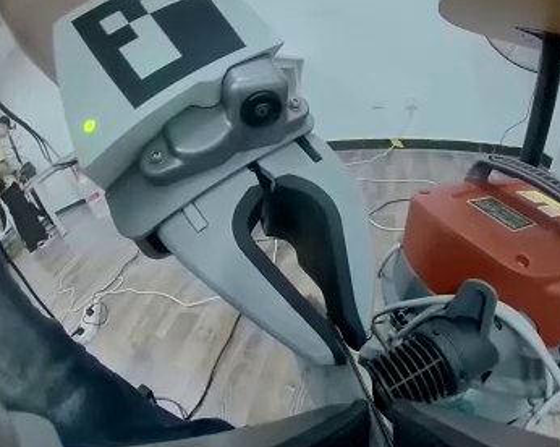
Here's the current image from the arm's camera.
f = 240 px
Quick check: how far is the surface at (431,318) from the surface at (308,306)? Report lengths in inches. 4.6 inches
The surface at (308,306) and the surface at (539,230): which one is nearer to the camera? the surface at (308,306)
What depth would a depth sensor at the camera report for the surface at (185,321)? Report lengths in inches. 32.4 inches
